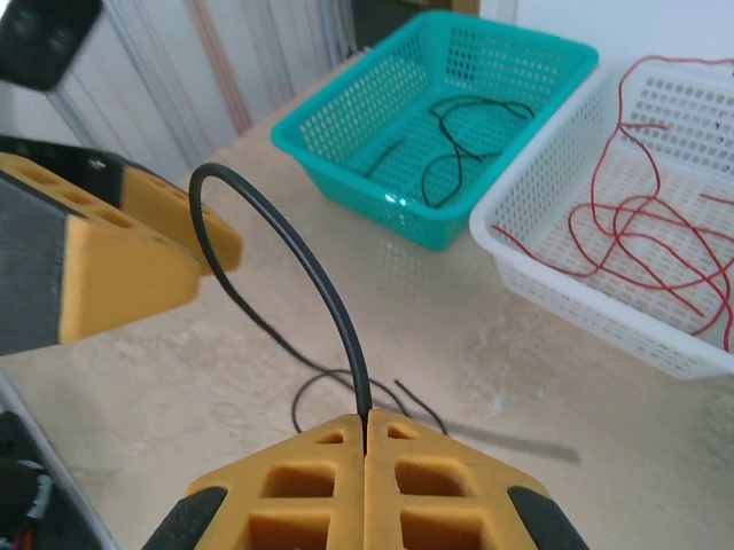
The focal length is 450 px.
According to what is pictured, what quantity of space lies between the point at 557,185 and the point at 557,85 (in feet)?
0.564

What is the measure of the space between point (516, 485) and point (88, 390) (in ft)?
1.738

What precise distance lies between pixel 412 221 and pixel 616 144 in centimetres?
31.2

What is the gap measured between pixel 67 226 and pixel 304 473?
0.301 ft

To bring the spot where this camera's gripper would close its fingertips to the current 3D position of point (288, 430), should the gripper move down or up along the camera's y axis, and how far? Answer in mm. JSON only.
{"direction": "down", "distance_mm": 116}

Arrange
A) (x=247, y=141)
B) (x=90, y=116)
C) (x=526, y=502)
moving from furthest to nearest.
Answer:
(x=247, y=141)
(x=90, y=116)
(x=526, y=502)

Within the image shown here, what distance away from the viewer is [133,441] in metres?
0.439

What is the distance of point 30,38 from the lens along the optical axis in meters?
0.151

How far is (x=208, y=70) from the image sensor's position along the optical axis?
27.22 inches

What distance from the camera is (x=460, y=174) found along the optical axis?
1.945 feet

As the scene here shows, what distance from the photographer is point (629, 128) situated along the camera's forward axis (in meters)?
0.568

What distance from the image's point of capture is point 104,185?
0.200 metres

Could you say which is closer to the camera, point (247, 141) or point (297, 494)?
point (297, 494)

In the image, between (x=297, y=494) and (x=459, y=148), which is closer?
(x=297, y=494)

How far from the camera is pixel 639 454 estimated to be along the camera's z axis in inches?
14.83

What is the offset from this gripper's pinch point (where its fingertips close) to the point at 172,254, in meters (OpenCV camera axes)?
(-0.059, -0.039, 0.043)

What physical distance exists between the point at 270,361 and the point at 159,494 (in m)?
0.154

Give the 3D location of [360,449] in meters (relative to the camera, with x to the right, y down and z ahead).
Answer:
(-0.001, 0.030, 0.076)

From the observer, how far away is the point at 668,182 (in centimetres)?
53.8

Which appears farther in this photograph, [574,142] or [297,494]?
[574,142]

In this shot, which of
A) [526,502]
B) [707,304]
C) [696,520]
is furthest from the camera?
[707,304]

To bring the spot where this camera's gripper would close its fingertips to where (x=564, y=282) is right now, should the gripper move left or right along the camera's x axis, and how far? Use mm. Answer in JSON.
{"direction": "right", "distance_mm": 161}

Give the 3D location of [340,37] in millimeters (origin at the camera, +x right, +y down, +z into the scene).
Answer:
(-45, -435, 831)

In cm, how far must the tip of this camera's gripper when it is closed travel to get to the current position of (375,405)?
35.0

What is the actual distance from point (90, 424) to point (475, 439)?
382mm

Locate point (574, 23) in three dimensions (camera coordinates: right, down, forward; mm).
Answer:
(294, -349, 627)

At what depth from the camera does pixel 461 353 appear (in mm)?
450
